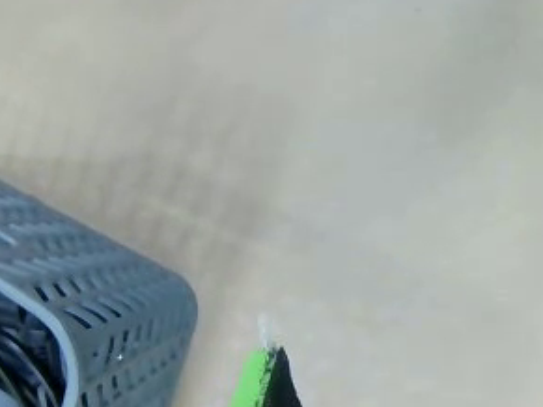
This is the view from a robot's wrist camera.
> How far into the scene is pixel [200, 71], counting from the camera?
Maybe 327 mm.
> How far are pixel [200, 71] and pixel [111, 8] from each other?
About 64 mm.
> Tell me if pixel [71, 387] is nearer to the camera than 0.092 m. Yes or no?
no
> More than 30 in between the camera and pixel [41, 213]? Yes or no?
no
